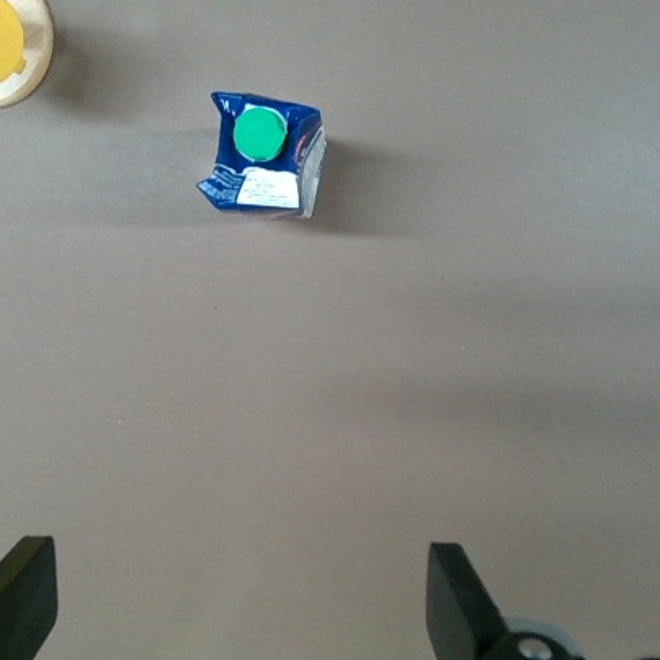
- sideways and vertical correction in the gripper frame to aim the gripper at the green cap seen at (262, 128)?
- Move 3 mm to the left and 170 mm up.
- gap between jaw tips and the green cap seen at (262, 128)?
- Close to 290 mm.
